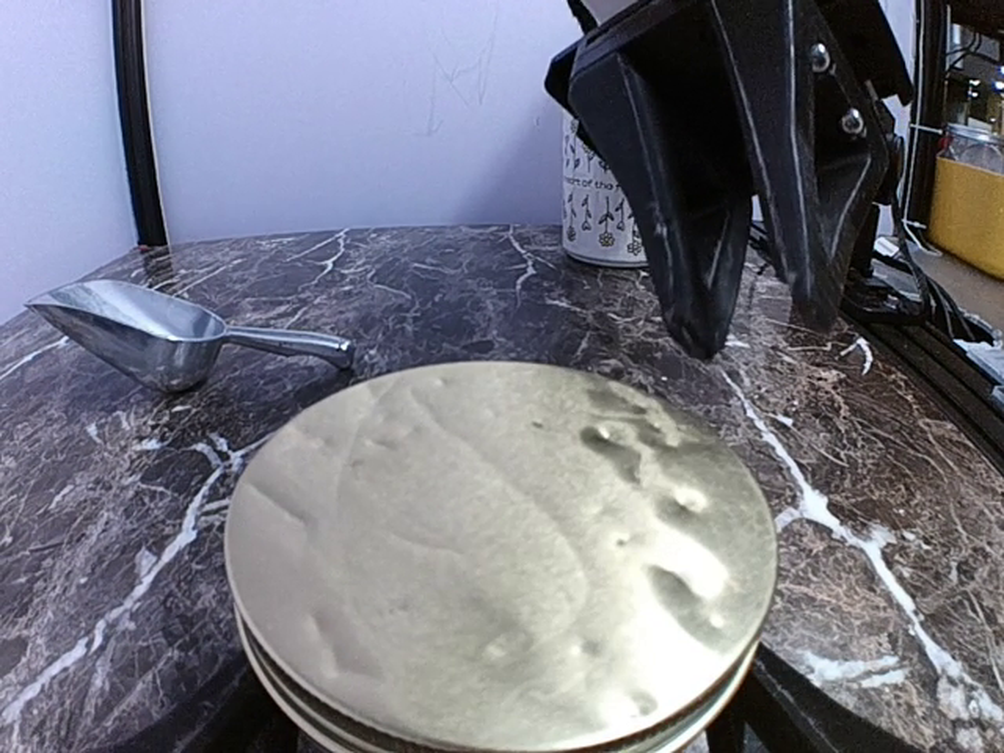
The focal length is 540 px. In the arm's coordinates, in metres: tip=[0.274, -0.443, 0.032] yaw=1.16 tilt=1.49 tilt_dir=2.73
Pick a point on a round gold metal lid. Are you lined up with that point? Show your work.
Round gold metal lid: at (487, 556)
Going straight down, the gripper lands at: (501, 664)
Error right in the image ~ -0.001 m
Error up in the image ~ -0.007 m, after correcting for the viewing angle (in raw pixels, the point is above the landing spot)
Image right, in the arm's axes = (cos(yaw), sin(yaw)) = (cos(1.16), sin(1.16)) = (0.399, 0.917)
Image up, in the arm's axes = (-sin(yaw), cos(yaw)) = (-0.917, 0.399)
Move = error right * image right + error up * image up = -0.001 * (0.399, 0.917) + (-0.007) * (-0.917, 0.399) = (0.006, -0.004) m
Target = tip + move = (0.274, -0.443) + (0.006, -0.004) = (0.280, -0.447) m
Distance to move = sqrt(0.006**2 + (-0.004)**2) = 0.007 m
Lined up (within 0.02 m)? 0.007 < 0.02, so yes
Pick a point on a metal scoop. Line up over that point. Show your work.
Metal scoop: at (165, 341)
Going straight down, the gripper lands at: (501, 664)
Error right in the image ~ -0.147 m
Error up in the image ~ 0.138 m
Image right, in the arm's axes = (cos(yaw), sin(yaw)) = (cos(1.16), sin(1.16)) = (0.399, 0.917)
Image up, in the arm's axes = (-sin(yaw), cos(yaw)) = (-0.917, 0.399)
Move = error right * image right + error up * image up = -0.147 * (0.399, 0.917) + 0.138 * (-0.917, 0.399) = (-0.185, -0.080) m
Target = tip + move = (0.274, -0.443) + (-0.185, -0.080) = (0.089, -0.523) m
Distance to move = sqrt((-0.185)**2 + (-0.080)**2) = 0.202 m
Lined up already (within 0.02 m)? 0.202 >= 0.02, so no
